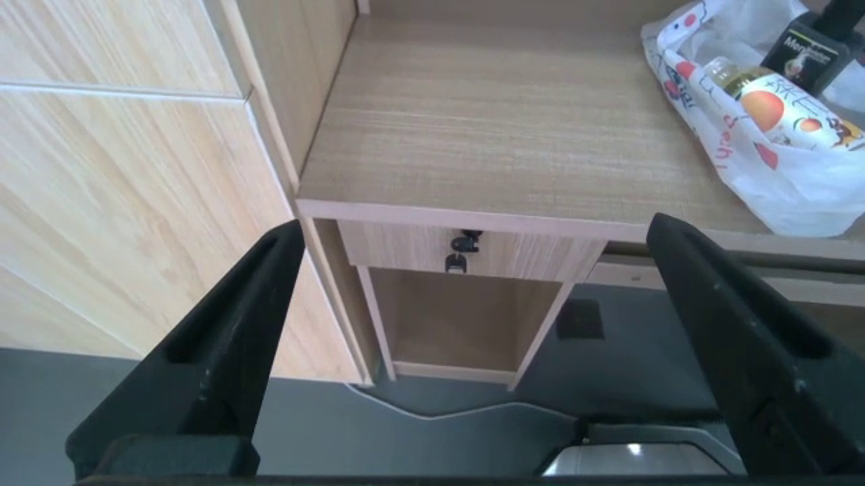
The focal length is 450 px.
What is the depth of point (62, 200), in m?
0.461
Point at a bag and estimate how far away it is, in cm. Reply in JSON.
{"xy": [798, 184], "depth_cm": 36.0}
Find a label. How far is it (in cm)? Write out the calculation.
Position in the image: (803, 58)
Edge pixels: (777, 45), (825, 72)
Span in the image = sqrt((825 - 777)^2 + (72 - 45)^2) = 55 px
Actual span: about 5.0 cm
Distance from the camera = focal length * actual span / span in the image = 450 * 5.0 / 55 = 40.9 cm
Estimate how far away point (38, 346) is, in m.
0.911
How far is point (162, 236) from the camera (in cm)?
50.6
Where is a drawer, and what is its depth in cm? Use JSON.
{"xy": [400, 247], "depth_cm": 50.0}
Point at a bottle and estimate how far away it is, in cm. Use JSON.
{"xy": [794, 119], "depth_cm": 41.7}
